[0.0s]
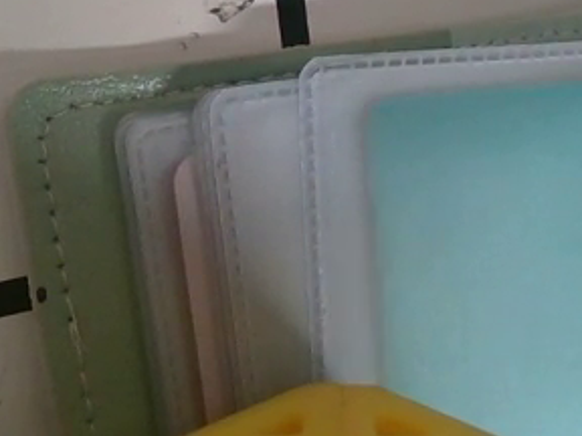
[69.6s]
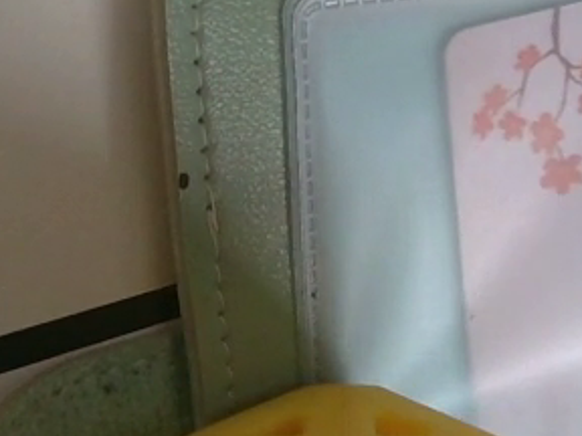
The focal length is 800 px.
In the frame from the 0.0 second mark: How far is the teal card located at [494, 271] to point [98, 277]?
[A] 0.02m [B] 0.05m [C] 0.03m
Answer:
B
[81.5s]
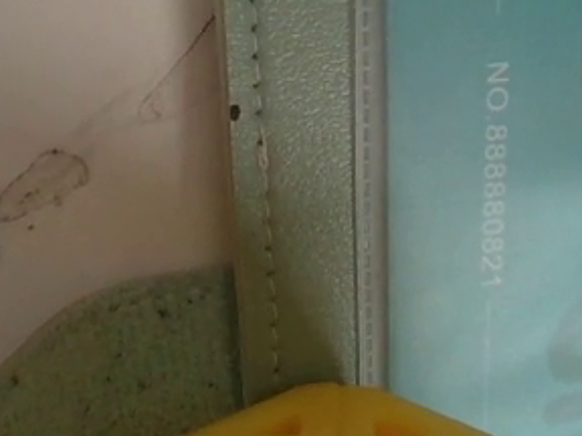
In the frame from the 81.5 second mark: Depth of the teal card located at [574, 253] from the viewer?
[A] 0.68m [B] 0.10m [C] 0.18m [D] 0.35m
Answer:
B
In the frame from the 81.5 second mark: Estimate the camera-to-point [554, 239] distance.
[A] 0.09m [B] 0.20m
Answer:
A
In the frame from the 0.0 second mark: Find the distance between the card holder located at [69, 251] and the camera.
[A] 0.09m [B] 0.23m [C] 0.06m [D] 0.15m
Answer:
A
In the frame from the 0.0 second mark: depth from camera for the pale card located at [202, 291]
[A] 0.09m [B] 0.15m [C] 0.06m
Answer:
A
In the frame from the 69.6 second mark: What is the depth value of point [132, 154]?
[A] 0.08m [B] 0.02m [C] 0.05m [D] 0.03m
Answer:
A
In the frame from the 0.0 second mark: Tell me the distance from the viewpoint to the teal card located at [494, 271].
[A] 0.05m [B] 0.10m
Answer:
B
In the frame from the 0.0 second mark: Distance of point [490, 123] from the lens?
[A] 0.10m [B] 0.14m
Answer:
A
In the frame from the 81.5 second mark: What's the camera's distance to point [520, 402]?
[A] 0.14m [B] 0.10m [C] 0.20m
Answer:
B
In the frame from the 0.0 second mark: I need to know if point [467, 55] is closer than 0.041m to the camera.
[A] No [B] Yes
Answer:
A
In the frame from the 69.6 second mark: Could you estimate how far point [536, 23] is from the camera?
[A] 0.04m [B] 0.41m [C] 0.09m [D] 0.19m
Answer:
C
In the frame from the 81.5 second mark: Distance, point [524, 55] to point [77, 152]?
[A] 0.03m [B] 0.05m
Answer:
B
